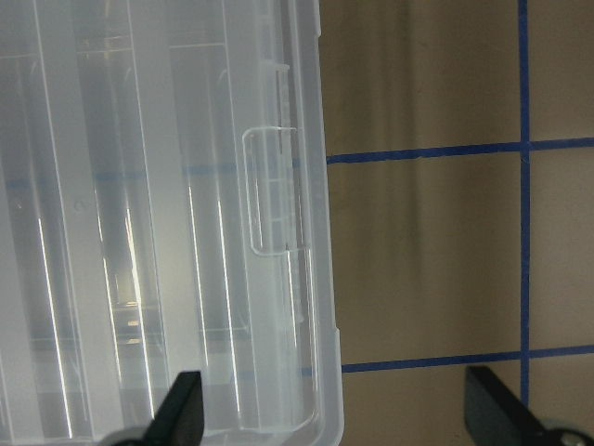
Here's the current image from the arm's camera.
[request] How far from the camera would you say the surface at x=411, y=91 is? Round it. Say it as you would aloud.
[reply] Forty-six centimetres
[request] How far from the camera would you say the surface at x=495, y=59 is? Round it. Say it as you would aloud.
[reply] Forty-six centimetres
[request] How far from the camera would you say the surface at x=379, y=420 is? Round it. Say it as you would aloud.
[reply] Fifty-one centimetres
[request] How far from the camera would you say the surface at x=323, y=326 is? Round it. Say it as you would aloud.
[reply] Thirty centimetres
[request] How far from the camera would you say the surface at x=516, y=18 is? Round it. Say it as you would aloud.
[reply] Forty-five centimetres
